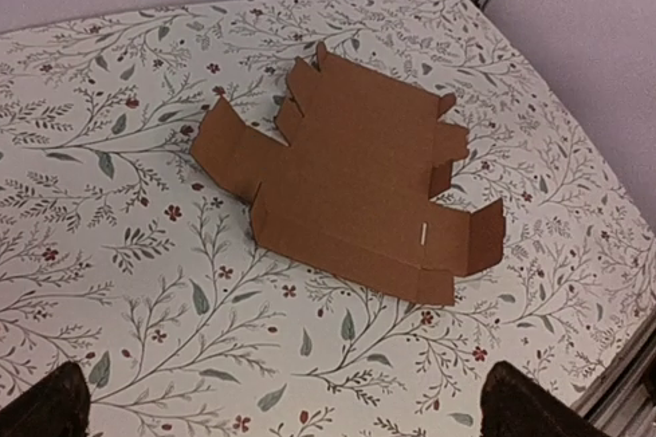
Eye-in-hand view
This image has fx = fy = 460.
the cardboard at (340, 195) forward distance from tips along the approach axis = 374 mm
L/R offset from the jaws to the cardboard = 59 mm right
